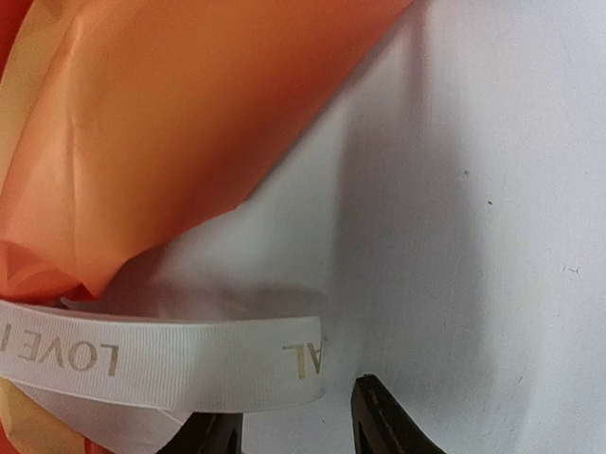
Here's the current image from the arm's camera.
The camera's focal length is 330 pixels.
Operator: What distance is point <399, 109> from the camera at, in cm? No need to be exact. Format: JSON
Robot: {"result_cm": 11}
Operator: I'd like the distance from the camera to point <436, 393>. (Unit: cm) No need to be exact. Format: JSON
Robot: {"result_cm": 9}
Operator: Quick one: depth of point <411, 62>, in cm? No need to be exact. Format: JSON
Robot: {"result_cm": 12}
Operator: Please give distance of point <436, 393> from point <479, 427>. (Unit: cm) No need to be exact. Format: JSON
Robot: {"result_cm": 2}
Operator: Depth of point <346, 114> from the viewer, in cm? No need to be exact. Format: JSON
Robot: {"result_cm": 12}
